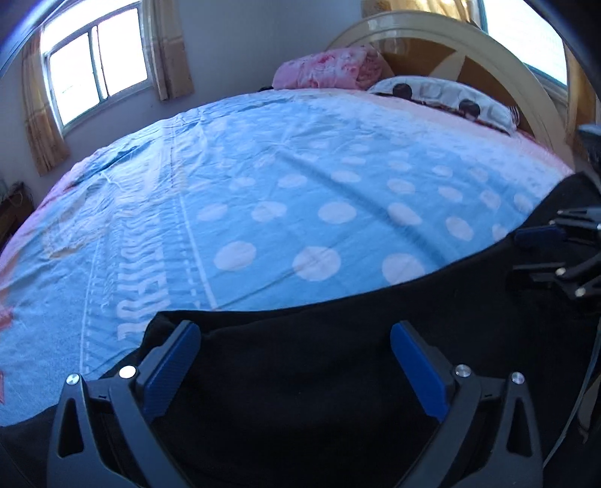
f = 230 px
* **distant one of pixel x=469, y=241, pixel x=432, y=164:** pixel x=432, y=164
* **3D distance between pixel x=264, y=313 and pixel x=432, y=164 (centimetres):** 27.7
* **pixel x=111, y=359 depth (centimetres):** 10.8
* **depth to pixel x=335, y=386 (centimetres):** 9.1
* **pixel x=103, y=205 depth (from camera) (centimetres):** 26.8
* **pixel x=264, y=313 depth (from camera) (centimetres):** 12.1
* **viewer distance to pixel x=294, y=314 (centimetres):** 11.6
